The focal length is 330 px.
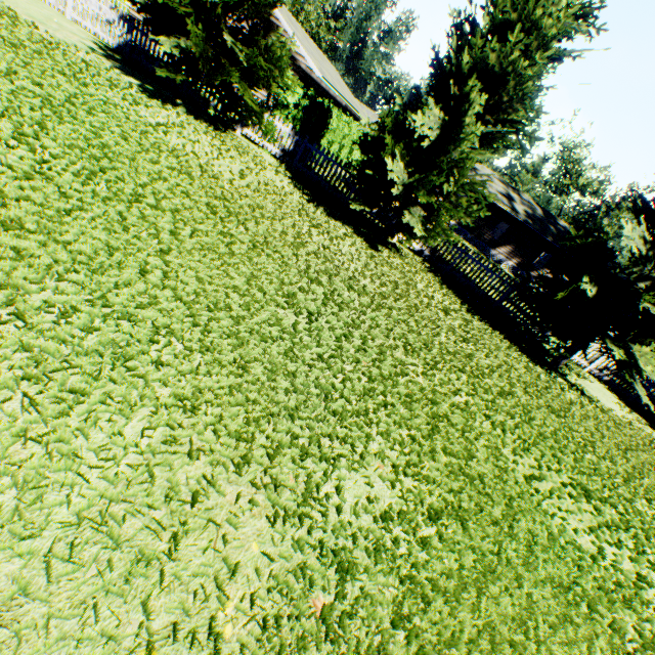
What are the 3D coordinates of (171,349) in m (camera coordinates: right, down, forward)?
(-1.47, 0.21, 3.08)

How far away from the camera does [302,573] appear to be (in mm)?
2264

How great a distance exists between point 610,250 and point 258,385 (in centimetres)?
1165

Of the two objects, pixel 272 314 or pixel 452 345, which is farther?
pixel 452 345

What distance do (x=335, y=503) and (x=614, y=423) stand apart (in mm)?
10935

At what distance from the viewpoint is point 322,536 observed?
2498mm

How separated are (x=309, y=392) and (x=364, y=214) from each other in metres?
10.7

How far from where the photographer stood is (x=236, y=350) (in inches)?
141

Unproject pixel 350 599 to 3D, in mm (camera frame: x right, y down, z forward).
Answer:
(162, 1914, 2307)

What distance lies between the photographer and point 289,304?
488 cm

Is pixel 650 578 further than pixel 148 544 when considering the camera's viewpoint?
Yes

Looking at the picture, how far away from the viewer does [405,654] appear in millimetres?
2191

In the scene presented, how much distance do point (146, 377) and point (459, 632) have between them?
315cm

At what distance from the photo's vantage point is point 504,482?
4395 millimetres

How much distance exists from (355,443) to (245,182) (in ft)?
24.5

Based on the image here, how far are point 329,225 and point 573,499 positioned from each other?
26.5 feet

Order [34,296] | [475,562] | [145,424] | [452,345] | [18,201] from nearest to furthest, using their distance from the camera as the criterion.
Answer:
1. [145,424]
2. [34,296]
3. [475,562]
4. [18,201]
5. [452,345]

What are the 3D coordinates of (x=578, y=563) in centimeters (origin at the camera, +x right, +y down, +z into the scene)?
(297, 278, 387)

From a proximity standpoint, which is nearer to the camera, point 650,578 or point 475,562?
point 475,562

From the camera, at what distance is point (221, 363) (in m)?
3.30

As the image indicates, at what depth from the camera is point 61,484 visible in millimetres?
1937

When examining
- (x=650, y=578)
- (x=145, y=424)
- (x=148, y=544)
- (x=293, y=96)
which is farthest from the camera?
(x=293, y=96)

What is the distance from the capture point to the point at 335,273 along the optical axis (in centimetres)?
672
